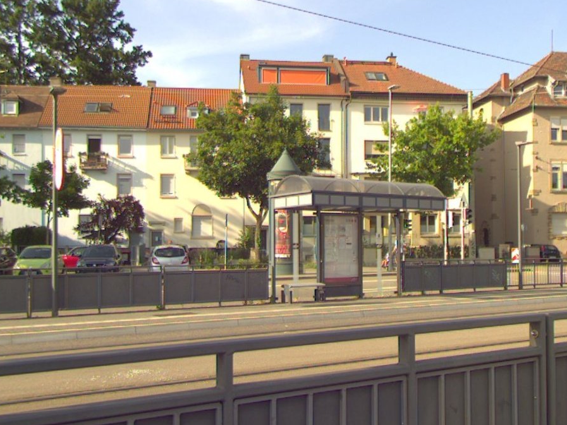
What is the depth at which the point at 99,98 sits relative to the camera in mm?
49884

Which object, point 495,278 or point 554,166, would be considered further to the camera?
point 554,166

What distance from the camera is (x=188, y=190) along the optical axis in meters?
48.3

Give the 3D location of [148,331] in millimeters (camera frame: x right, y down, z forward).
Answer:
(-2301, 1963, 10535)

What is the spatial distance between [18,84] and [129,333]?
4647cm

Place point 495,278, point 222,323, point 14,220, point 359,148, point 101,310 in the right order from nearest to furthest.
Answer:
1. point 222,323
2. point 101,310
3. point 495,278
4. point 14,220
5. point 359,148

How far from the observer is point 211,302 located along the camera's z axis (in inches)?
561

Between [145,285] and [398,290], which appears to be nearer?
[145,285]

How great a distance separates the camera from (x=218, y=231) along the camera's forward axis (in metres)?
48.5

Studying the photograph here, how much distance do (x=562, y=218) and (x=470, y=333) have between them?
153ft

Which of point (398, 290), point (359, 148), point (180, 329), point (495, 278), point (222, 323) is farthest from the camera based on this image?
point (359, 148)

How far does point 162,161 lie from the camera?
158ft

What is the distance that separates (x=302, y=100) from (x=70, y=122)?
1797 cm

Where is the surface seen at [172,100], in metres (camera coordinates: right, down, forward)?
(-9.07, -8.77, 50.61)

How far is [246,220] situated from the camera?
47714 mm

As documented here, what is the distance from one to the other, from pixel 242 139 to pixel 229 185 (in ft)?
13.7

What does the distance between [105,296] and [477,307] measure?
840 centimetres

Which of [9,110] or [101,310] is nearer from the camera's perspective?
[101,310]

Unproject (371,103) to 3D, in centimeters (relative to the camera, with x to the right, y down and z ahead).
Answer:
(748, -885, 5317)

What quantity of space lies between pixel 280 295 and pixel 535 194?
1666 inches

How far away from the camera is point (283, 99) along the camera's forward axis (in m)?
49.4

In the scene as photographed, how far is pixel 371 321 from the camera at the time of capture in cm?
1184

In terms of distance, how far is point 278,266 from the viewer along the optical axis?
27.1 m
